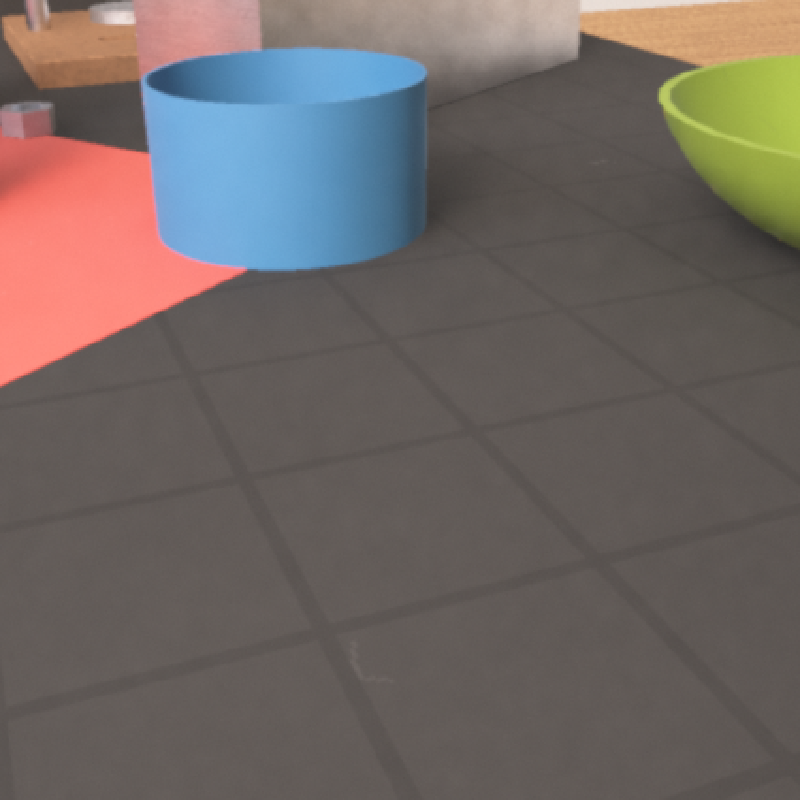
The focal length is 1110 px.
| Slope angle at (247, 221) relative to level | 90° |
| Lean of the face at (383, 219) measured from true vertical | 0° |
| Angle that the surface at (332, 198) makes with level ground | 90° |
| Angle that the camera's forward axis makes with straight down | 62° |
